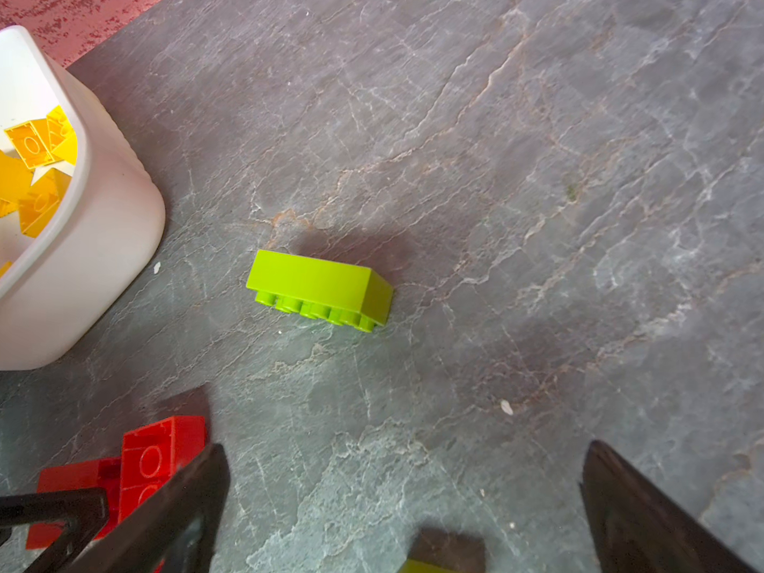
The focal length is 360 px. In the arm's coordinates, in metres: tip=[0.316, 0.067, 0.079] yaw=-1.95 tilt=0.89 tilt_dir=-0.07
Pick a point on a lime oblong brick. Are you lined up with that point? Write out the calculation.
Lime oblong brick: pixel (340, 293)
Where the gripper would land if it went straight down: (453, 445)
Error right in the image ≈ -0.039 m
Error up in the image ≈ 0.058 m
Image right, in the arm's axes = (cos(yaw), sin(yaw)) = (cos(-1.95), sin(-1.95)) = (-0.370, -0.929)
Image up, in the arm's axes = (-sin(yaw), cos(yaw)) = (0.929, -0.370)
Move = error right × image right + error up × image up = -0.039 × (-0.370, -0.929) + 0.058 × (0.929, -0.370) = (0.068, 0.015) m
Target = tip + move = (0.316, 0.067) + (0.068, 0.015) = (0.384, 0.082) m
Distance to move = √(0.068² + 0.015²) = 0.070 m
Lined up (within 0.02 m)? 0.070 ≥ 0.02, so no
